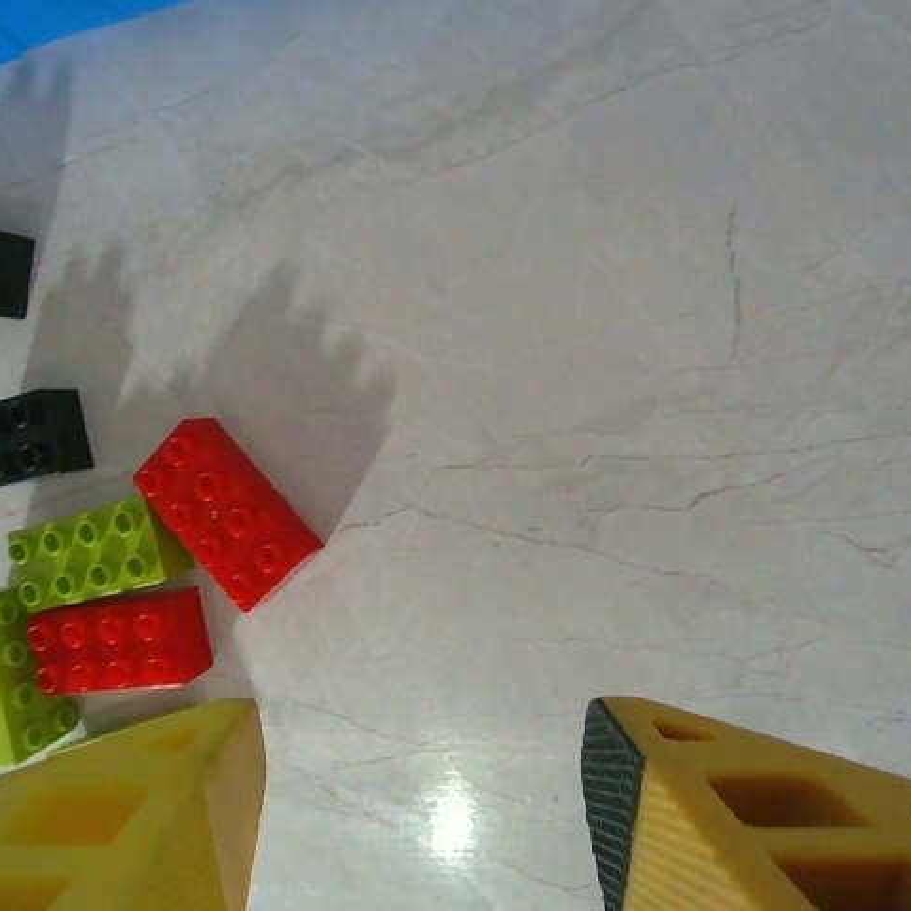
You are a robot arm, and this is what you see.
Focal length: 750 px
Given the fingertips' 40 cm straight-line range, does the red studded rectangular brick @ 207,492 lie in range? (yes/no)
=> yes
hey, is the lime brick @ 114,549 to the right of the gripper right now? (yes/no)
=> no
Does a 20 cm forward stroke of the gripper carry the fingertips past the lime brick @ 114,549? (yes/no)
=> yes
